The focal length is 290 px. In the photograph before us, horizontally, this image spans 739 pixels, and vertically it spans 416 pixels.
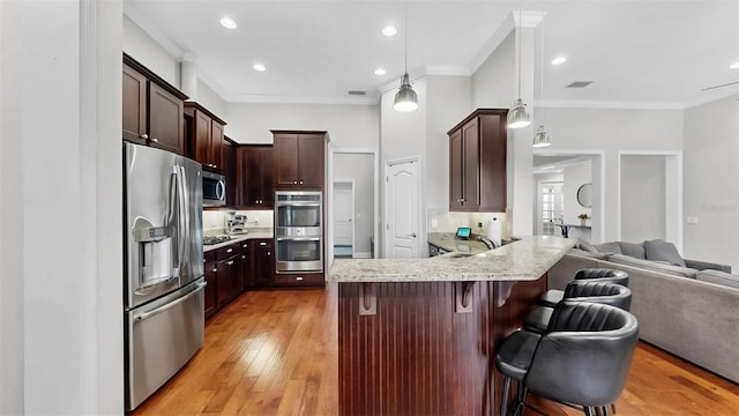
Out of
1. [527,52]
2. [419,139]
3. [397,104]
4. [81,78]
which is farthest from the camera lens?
[419,139]

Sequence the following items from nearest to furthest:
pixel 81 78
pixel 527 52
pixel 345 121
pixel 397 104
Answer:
pixel 81 78, pixel 397 104, pixel 527 52, pixel 345 121

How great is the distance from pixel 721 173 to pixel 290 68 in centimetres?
769

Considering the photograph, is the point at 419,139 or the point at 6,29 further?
the point at 419,139

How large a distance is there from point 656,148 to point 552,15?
456 cm

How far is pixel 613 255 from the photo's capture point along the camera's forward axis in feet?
11.0

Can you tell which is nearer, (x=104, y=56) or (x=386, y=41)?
(x=104, y=56)

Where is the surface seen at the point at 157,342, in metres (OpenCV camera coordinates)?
(-1.53, 0.97, 2.12)

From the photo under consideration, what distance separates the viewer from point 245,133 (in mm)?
5512

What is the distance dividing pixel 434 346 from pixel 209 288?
2947 millimetres

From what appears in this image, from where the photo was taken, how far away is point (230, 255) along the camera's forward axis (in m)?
4.04

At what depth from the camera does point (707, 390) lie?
215 cm

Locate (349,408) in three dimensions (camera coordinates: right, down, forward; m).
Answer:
(-0.11, 1.06, 1.55)

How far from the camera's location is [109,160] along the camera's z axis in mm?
1378

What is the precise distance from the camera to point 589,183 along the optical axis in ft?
28.8

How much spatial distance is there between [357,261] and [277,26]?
3.08 meters

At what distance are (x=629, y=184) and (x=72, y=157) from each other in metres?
8.61

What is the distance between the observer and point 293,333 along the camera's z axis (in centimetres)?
314

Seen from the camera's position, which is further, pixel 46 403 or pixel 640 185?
pixel 640 185

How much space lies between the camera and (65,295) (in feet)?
4.08

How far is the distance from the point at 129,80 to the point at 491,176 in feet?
11.3

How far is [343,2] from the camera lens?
9.84ft

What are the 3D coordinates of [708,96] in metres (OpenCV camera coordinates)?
(6.17, -2.03, 5.33)
